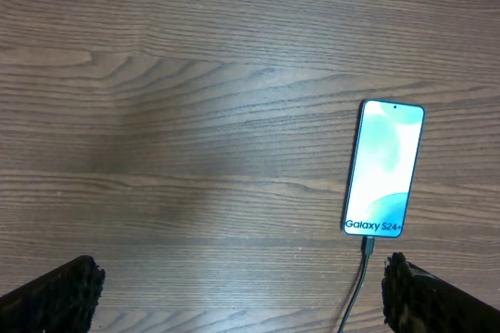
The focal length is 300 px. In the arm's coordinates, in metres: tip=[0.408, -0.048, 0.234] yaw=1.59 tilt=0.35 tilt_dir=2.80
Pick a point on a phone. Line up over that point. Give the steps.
Phone: at (390, 120)
Going straight down, the gripper lands at: (216, 169)
Gap right in the picture ≈ 0.193 m
Gap up in the picture ≈ 0.057 m
Picture right, in the arm's axes = (cos(yaw), sin(yaw)) = (cos(1.59), sin(1.59)) = (-0.019, 1.000)
Picture up, in the arm's axes = (-sin(yaw), cos(yaw)) = (-1.000, -0.019)
Move = gap right × picture right + gap up × picture up = 0.193 × (-0.019, 1.000) + 0.057 × (-1.000, -0.019) = (-0.061, 0.192) m
Target = tip + move = (0.408, -0.048) + (-0.061, 0.192) = (0.347, 0.144) m
Length of the move = √((-0.061)² + 0.192²) = 0.201 m
Already lined up (within 0.02 m)? 0.201 ≥ 0.02, so no
